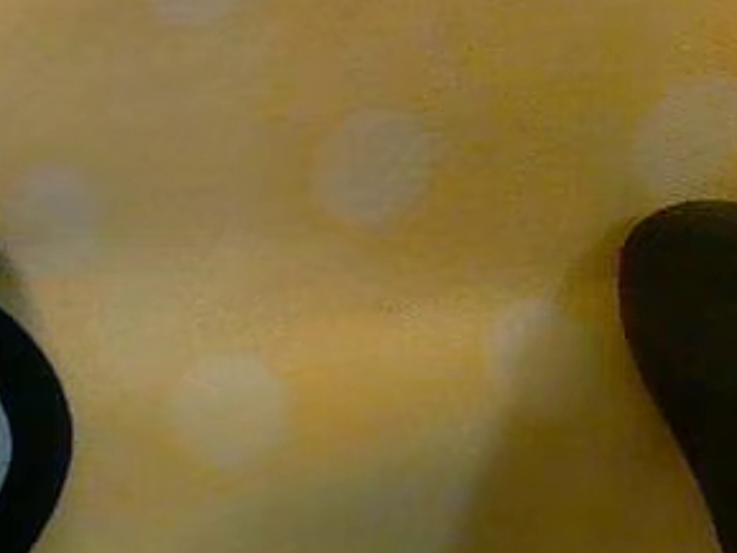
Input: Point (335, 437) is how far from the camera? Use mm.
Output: 103mm.
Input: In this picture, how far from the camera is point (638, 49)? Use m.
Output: Estimated at 0.097m.
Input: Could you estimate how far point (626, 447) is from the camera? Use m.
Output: It's about 0.107m away.
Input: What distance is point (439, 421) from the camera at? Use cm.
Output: Somewhere near 10.4cm.
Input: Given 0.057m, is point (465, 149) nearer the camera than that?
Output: No.
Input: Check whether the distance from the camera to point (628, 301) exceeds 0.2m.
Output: No.
